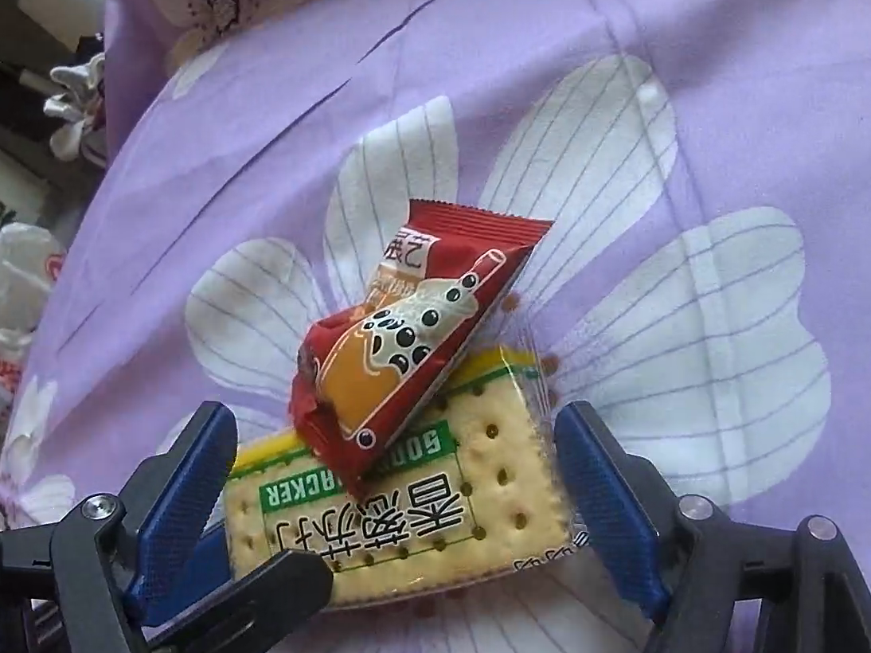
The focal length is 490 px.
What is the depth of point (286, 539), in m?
0.12
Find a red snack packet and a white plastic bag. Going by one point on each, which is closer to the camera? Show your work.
Red snack packet: at (369, 365), depth ≈ 11.6 cm
White plastic bag: at (20, 268), depth ≈ 52.4 cm
Comparison: 11.6 < 52.4
Answer: red snack packet
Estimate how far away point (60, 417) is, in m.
0.23
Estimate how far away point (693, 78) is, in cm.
13.0
